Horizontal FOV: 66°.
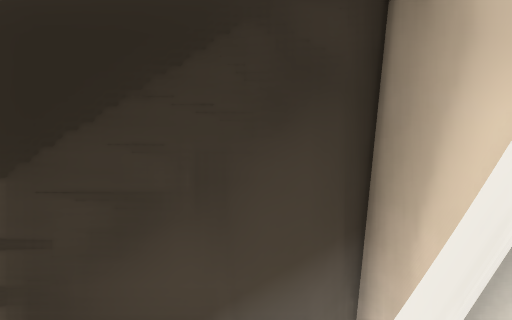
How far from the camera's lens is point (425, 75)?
0.273 metres

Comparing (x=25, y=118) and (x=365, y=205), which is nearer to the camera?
(x=25, y=118)

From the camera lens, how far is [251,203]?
25.8 cm

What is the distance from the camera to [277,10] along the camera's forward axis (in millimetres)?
190

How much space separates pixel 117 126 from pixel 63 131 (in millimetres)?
21

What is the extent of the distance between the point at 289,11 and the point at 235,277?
0.623ft

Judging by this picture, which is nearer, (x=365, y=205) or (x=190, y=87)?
(x=190, y=87)

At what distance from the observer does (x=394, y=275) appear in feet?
1.594

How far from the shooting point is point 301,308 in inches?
17.31

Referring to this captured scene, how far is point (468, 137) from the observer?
279 mm

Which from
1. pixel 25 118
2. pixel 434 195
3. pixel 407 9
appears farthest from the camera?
pixel 434 195

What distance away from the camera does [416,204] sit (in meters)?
0.368

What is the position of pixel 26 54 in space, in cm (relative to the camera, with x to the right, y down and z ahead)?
(-7.1, -3.3, 12.2)

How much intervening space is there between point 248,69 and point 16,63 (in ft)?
0.338

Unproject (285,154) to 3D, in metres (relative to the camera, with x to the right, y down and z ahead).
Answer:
(0.019, -0.004, 0.259)

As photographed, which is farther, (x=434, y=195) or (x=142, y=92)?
(x=434, y=195)

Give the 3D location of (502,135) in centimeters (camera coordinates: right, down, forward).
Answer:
(16.1, -1.6, 25.8)

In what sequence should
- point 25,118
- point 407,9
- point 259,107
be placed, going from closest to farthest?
point 25,118 < point 259,107 < point 407,9

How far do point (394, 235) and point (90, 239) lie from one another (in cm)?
34.2

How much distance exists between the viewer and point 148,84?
159 mm

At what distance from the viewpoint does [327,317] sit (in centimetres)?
54.0

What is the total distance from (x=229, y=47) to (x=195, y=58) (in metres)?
0.019
